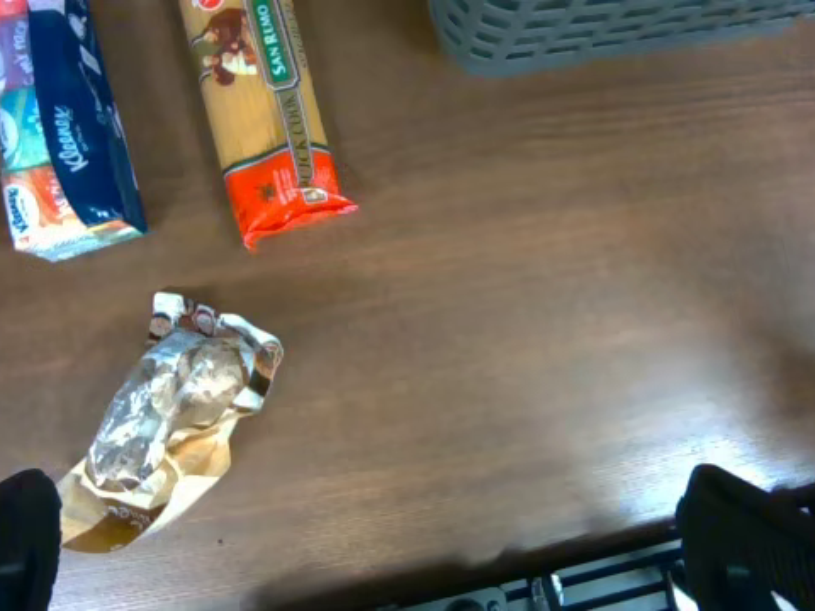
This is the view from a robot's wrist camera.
Tell me if the packet at (196, 384) would slide into a 7 cm opening without touching the sides. Answer in JSON. Answer: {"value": false}
I'm curious how long the packet at (196, 384) is. Report lengths in cm. Round it. Answer in JSON. Answer: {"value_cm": 18}
